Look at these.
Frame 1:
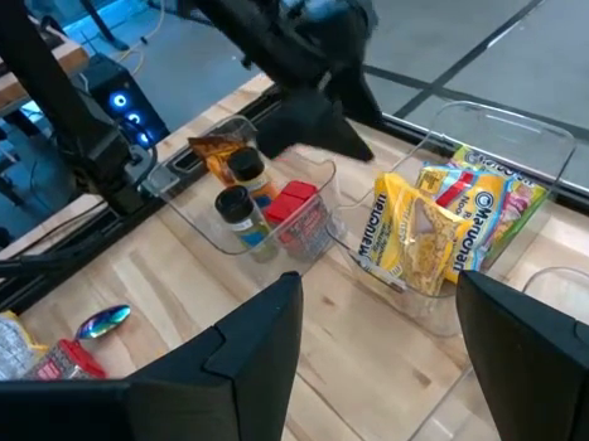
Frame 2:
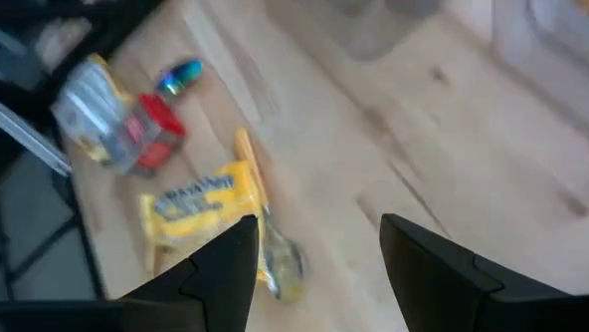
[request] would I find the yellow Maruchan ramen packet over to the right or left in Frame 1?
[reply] Right.
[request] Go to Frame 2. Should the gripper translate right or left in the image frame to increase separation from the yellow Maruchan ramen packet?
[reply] Right.
